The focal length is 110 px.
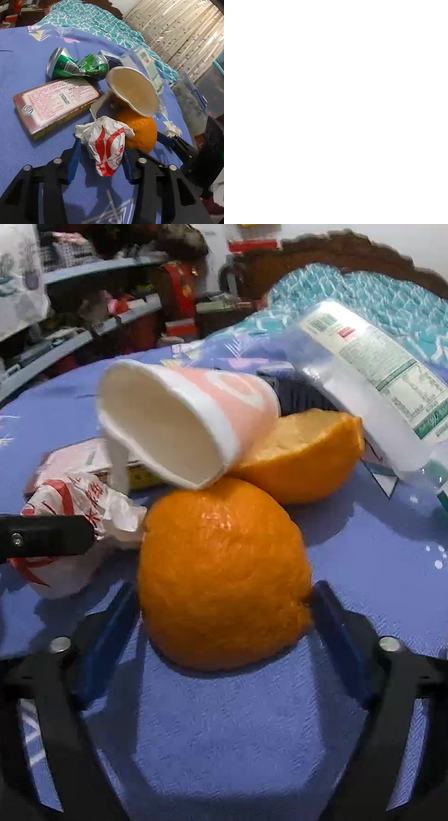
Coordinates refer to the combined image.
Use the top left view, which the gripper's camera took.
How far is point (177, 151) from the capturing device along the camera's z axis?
165mm

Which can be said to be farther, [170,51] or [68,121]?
[170,51]

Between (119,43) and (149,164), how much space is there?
752mm

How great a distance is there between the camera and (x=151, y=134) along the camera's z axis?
0.15 m

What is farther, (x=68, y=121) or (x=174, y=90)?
(x=174, y=90)

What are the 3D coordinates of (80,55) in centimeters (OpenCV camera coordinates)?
(-8.4, -15.6, 25.3)

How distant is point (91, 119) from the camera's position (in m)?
0.16

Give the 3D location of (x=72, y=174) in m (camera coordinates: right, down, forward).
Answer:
(-0.029, 0.048, 0.068)

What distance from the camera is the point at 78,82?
15.1 centimetres

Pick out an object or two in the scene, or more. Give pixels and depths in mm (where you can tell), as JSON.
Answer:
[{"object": "crumpled white-and-red wrapper", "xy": [106, 146], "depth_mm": 97}, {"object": "crushed green can", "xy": [77, 66], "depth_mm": 131}, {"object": "brown box", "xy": [55, 101], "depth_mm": 113}, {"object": "teal patterned blanket", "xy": [96, 22]}]

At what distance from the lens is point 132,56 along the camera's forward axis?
0.693 ft

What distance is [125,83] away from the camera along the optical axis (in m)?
0.14

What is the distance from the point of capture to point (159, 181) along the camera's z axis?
6.4 centimetres

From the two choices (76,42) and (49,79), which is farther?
(76,42)

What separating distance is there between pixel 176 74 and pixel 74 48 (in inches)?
38.10

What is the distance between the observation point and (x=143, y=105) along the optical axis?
14.7 cm

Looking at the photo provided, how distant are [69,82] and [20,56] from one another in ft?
0.48

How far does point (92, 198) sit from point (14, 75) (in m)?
0.22
